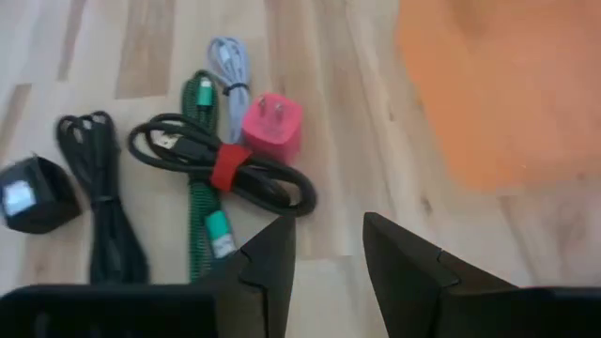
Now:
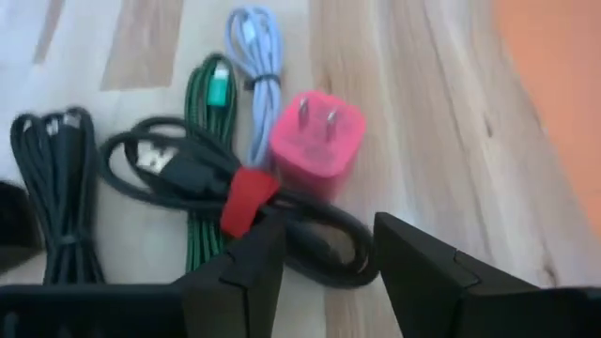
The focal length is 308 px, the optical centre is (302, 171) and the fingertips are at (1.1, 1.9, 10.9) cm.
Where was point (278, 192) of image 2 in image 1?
[249, 158]
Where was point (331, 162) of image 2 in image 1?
[282, 135]
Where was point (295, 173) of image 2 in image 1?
[259, 144]
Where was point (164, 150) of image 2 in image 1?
[172, 135]
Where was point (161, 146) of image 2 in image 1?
[169, 132]
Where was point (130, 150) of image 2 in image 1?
[147, 136]
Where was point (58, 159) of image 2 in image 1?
[95, 145]
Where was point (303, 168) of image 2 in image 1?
[264, 140]
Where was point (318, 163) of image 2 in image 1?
[273, 136]
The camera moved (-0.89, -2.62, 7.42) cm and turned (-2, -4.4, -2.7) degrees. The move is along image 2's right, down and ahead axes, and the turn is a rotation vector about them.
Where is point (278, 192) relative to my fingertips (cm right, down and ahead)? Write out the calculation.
In image 1: (249, 158)
Lens distortion: small
With the camera's turn undone = (249, 158) rotated by (2, 4.4, 2.7) degrees = (274, 145)
Shift in y = 145 - 192 = -47 px
Pixels from centre = 145 - 171 = -26 px
Depth = (focal length · move down - pixels from centre · move ahead) / shift = (308 · (-2.62) - (-26) · 7.42) / (-47) = (-806.96 - (-192.92)) / (-47) = -614.04 / (-47) = 13.1 cm
Right of the camera = (x - centre x) · depth / focal length = (278 - 302) · 13.1 / 308 = -1.0 cm
Down from the camera = (y - centre y) · depth / focal length = (192 - 171) · 13.1 / 308 = 0.9 cm
From the fingertips = (right, down, depth) - fingertips = (-1.0, 0.9, 13.1) - (1.1, 1.9, 10.9) = (-2.1, -1.0, 2.2) cm
Would the fingertips close on that exact spot? no
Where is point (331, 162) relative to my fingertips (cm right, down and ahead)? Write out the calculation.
In image 1: (282, 135)
Lens distortion: small
With the camera's turn undone = (282, 135) rotated by (2, 4.4, 2.7) degrees = (308, 124)
Shift in y = 124 - 162 = -38 px
Pixels from centre = 124 - 171 = -47 px
Depth = (focal length · move down - pixels from centre · move ahead) / shift = (308 · (-2.62) - (-47) · 7.42) / (-38) = (-806.96 - (-348.74)) / (-38) = -458.22 / (-38) = 12.1 cm
Right of the camera = (x - centre x) · depth / focal length = (331 - 302) · 12.1 / 308 = 1.1 cm
Down from the camera = (y - centre y) · depth / focal length = (162 - 171) · 12.1 / 308 = -0.4 cm
From the fingertips = (right, down, depth) - fingertips = (1.1, -0.4, 12.1) - (1.1, 1.9, 10.9) = (0.0, -2.3, 1.2) cm
Would the fingertips close on that exact spot? no
